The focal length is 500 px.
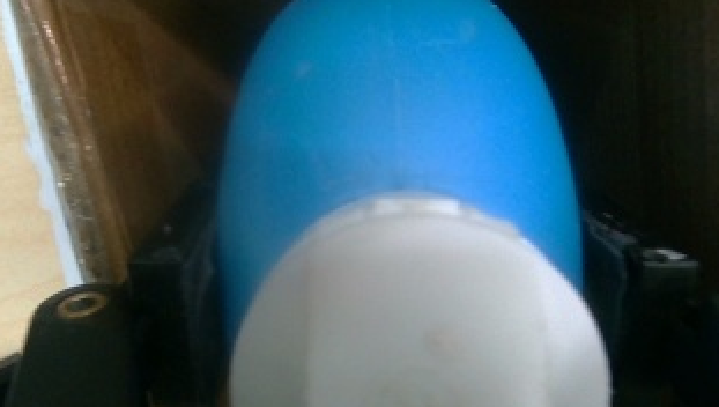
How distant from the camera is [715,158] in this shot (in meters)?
0.08

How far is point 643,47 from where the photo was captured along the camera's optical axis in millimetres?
91

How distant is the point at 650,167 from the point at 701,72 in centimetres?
1.6

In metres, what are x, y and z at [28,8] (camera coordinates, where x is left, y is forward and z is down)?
(0.045, 0.065, -0.027)

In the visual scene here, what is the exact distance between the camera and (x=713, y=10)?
74mm

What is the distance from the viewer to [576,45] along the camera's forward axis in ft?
0.37

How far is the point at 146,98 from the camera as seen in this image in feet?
0.29

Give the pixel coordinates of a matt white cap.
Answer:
[419, 341]

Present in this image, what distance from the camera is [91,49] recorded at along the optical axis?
78mm

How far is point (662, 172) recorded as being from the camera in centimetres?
7.9

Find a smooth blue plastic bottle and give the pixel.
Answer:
(401,121)

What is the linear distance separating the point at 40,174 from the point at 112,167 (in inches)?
8.13

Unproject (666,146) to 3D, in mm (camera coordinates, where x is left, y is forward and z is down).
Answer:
(-54, 90, -10)

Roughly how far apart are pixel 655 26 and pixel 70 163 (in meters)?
0.10

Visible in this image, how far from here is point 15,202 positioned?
251 mm
